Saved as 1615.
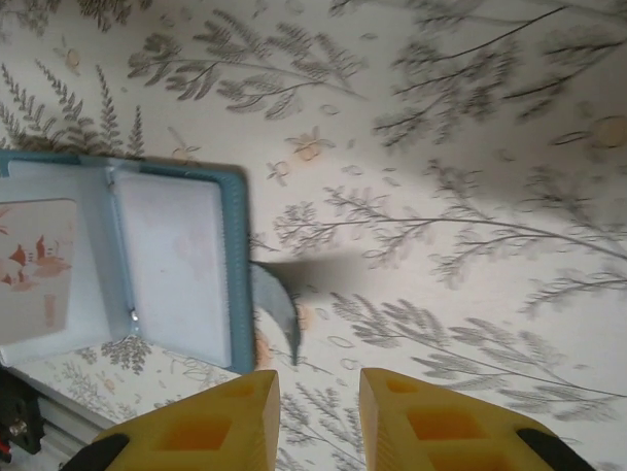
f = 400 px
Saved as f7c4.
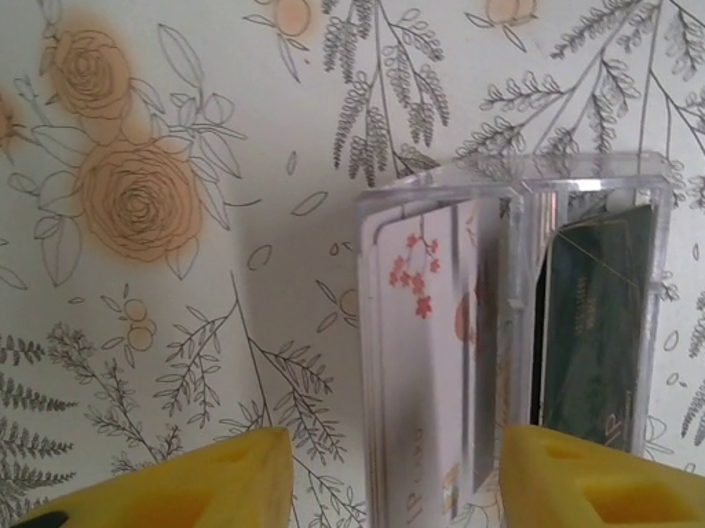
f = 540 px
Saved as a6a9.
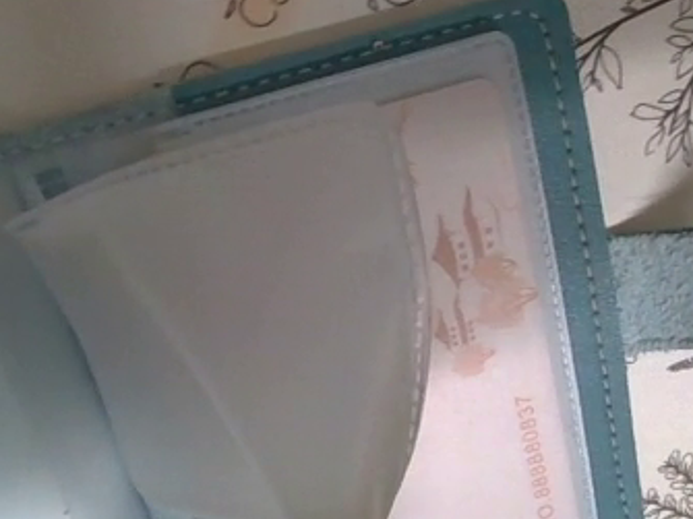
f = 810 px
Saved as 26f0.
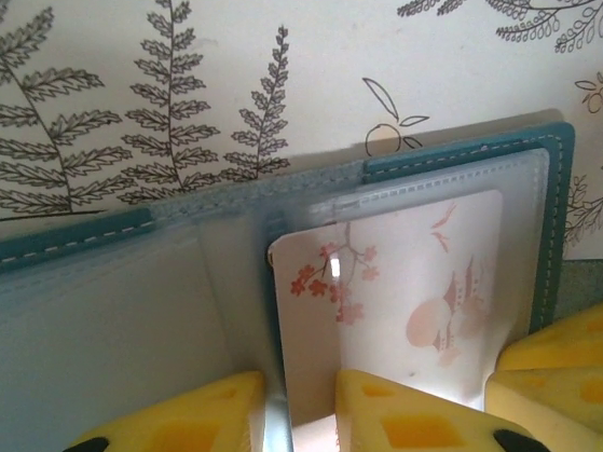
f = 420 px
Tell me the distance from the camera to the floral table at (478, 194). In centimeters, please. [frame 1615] About 13 cm.
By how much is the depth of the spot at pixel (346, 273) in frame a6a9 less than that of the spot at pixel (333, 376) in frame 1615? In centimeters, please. 6 cm.
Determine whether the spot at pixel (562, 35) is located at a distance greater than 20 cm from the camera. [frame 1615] Nope.
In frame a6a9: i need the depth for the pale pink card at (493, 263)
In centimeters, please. About 13 cm.
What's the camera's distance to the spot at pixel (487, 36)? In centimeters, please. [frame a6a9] About 12 cm.
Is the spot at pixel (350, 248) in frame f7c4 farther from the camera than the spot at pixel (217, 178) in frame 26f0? Yep.
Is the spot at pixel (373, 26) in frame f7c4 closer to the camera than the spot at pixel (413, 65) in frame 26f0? Nope.
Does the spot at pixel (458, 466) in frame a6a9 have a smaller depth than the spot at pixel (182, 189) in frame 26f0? Nope.
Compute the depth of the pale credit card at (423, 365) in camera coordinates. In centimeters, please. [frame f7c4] About 12 cm.
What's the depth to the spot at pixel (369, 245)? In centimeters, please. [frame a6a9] About 12 cm.
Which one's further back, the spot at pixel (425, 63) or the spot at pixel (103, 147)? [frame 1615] The spot at pixel (103, 147).
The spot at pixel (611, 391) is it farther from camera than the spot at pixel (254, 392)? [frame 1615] Yep.
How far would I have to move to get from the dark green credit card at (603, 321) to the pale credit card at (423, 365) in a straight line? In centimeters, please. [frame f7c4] About 5 cm.
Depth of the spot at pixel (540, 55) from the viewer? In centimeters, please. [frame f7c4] About 15 cm.
